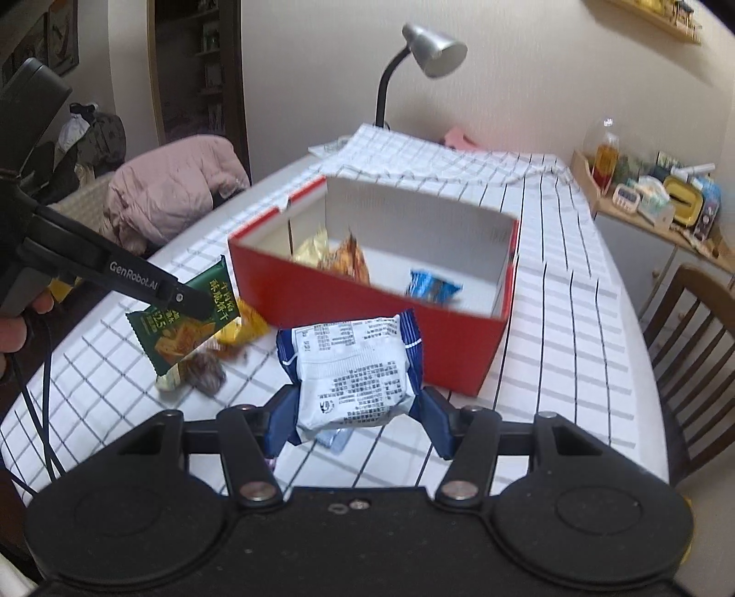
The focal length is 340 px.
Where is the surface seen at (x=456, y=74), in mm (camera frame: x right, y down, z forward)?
(306, -766, 872)

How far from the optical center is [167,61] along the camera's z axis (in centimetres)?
224.9

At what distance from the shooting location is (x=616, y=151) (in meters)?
0.666

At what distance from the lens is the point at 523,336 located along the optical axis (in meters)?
0.386

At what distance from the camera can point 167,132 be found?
9.080ft

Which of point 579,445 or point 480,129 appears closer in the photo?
point 579,445

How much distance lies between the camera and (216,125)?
275.7 cm

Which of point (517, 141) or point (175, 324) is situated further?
point (517, 141)

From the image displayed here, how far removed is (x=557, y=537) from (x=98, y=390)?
42.6cm

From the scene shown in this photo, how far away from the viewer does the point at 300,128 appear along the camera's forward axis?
117.0 cm

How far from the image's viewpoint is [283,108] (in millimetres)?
1133

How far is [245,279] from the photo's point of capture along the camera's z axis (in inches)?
13.84

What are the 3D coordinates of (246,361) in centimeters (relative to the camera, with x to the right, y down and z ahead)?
(-12.3, 5.2, 35.0)

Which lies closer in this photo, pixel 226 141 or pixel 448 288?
pixel 448 288

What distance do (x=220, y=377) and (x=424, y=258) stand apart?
1.048ft

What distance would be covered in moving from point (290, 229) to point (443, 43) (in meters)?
0.641

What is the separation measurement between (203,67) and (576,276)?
3735mm

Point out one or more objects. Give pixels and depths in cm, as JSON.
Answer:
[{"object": "white-and-blue packet", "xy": [353, 367], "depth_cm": 14.8}]
